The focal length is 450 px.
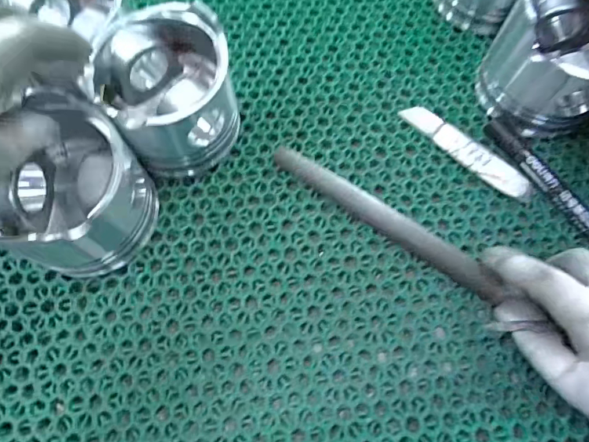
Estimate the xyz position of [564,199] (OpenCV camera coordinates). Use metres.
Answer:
(0.192, -0.016, 0.316)

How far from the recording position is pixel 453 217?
32.8 centimetres

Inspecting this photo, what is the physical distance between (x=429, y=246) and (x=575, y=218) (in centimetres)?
10.5

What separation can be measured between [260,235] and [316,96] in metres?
0.125

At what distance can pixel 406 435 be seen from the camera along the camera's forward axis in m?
0.284

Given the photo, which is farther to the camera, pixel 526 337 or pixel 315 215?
pixel 315 215

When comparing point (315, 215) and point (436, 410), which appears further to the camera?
point (315, 215)

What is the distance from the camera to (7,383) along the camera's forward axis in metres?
0.290

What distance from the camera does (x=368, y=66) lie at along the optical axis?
368 mm

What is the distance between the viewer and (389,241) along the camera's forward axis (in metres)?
0.321

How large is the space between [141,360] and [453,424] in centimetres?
20.2

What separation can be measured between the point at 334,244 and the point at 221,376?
0.379ft

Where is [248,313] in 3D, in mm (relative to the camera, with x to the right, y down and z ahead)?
(-30, 62, 306)

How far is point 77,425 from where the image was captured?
0.284 metres

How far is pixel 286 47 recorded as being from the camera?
1.226 feet

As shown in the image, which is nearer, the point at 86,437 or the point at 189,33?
the point at 86,437

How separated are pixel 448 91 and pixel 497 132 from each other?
5.3 cm

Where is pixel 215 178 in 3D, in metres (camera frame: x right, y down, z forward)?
(-0.059, -0.033, 0.334)

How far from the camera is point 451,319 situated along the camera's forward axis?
1.003 feet

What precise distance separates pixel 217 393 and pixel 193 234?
0.107 m

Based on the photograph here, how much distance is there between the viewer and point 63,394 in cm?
28.9
